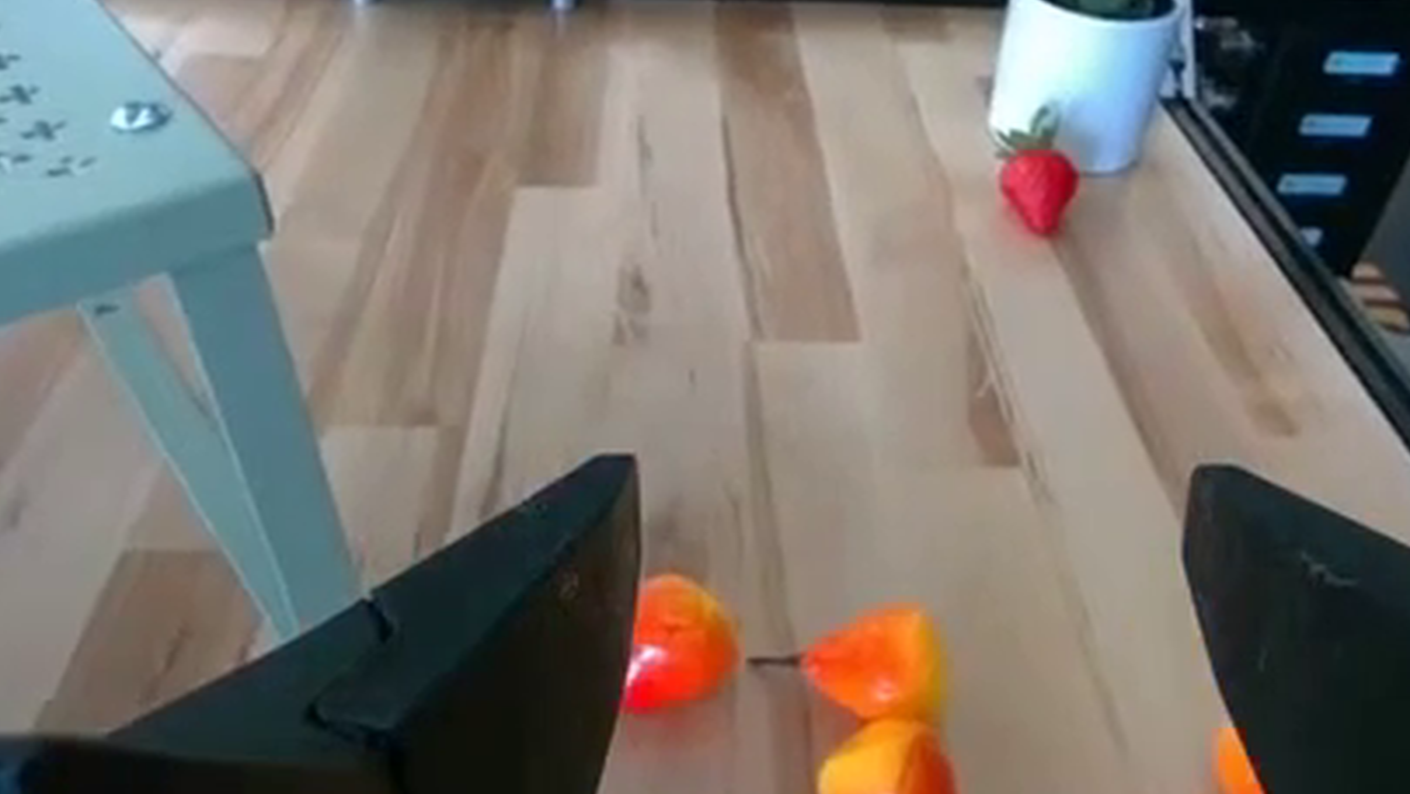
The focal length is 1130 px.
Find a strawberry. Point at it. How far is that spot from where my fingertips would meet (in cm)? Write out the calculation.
Where the fingertips would meet: pixel (912, 530), depth ~ 11.0 cm
Strawberry: pixel (1035, 168), depth ~ 46.6 cm
Ahead = object depth - fingertip depth = 46.6 - 11.0 = 35.6 cm
Right of the fingertips ~ 8.4 cm
Down from the fingertips ~ -8.7 cm
Total distance = sqrt(ahead**2 + right**2 + down**2) = sqrt(35.6**2 + 8.4**2 + (-8.7)**2) = 37.6 cm
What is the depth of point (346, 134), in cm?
49.2
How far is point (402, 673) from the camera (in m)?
0.065
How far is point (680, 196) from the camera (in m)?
0.473
